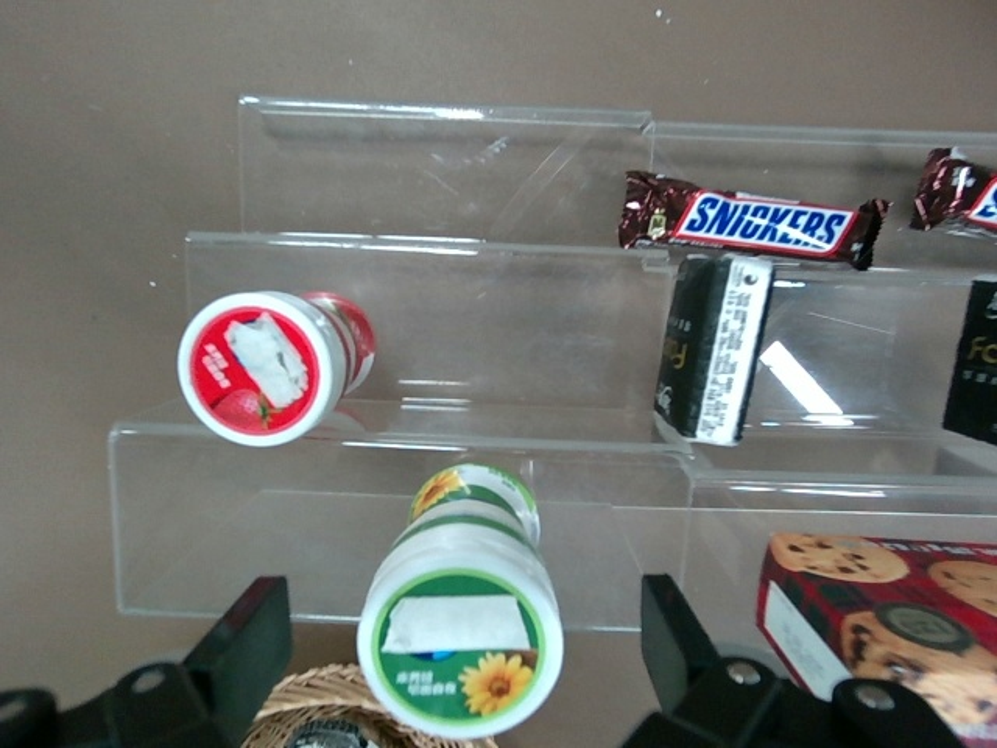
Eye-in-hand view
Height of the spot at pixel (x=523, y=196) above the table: 0.0 centimetres
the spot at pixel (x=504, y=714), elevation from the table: 23.5 centimetres
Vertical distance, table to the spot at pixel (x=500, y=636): 23.5 centimetres
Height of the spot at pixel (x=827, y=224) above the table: 5.1 centimetres
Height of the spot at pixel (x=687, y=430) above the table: 13.8 centimetres
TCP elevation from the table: 23.3 centimetres
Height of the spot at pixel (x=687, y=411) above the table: 13.8 centimetres
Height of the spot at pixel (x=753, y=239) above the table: 4.9 centimetres
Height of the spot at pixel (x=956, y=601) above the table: 20.1 centimetres
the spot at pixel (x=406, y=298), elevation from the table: 0.0 centimetres
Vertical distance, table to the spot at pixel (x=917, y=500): 15.1 centimetres
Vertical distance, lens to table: 37.9 centimetres
